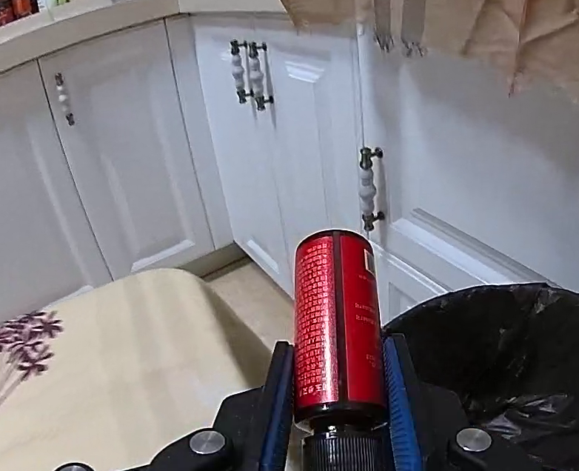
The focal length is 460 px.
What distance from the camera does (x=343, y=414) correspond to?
0.097m

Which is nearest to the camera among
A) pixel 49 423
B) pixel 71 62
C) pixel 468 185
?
pixel 49 423

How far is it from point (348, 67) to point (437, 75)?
148 mm

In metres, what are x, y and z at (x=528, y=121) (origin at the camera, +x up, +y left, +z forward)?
(0.102, -0.207, 0.350)

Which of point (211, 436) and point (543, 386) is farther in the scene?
point (543, 386)

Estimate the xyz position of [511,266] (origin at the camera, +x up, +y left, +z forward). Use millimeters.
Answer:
(-33, -232, 437)

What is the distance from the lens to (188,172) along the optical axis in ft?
3.655

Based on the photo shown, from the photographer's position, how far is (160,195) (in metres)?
1.102

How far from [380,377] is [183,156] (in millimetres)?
1048

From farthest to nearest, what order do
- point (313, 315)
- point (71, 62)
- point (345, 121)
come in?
point (71, 62) → point (345, 121) → point (313, 315)

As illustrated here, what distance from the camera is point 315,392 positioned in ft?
0.328

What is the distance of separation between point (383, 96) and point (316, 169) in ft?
0.730

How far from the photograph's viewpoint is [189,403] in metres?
0.209

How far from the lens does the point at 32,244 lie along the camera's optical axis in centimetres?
95.8

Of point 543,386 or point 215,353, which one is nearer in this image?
point 215,353

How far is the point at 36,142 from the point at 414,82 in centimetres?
80.6

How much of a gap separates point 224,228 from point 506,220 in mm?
916

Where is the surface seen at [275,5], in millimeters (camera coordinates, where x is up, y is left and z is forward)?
(319, 26, 576)

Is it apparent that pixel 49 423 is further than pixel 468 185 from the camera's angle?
No

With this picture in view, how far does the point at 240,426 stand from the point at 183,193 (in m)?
1.090

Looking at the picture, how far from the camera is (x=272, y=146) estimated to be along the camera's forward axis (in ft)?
2.660

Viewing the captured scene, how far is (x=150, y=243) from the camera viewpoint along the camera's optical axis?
1.147m

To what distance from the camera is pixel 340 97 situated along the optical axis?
0.582 m
